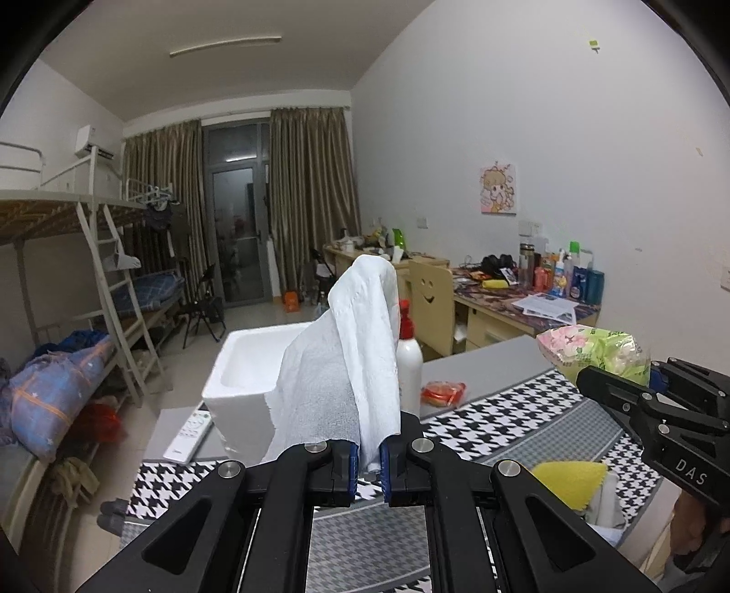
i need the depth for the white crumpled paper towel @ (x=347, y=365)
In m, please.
0.111 m
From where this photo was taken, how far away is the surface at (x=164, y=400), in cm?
160.4 cm
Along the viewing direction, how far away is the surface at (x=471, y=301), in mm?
1049 mm
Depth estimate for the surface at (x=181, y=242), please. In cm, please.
281.2 cm
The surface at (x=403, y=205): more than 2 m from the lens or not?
Yes
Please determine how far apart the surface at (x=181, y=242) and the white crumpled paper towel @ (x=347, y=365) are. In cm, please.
364.3 cm
